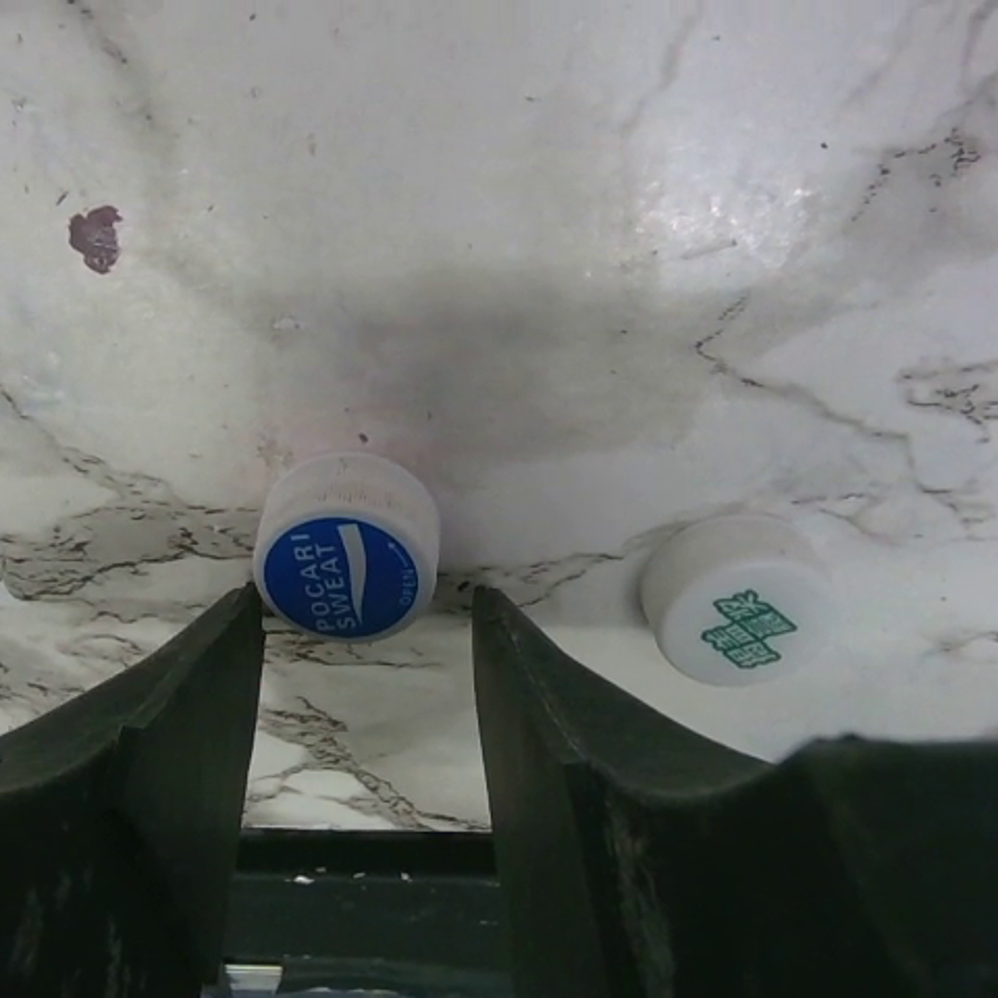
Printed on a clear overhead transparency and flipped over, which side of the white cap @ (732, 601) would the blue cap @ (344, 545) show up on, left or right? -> Right.
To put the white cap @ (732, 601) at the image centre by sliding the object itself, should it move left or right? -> Left.
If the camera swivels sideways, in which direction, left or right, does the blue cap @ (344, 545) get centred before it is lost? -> Left.
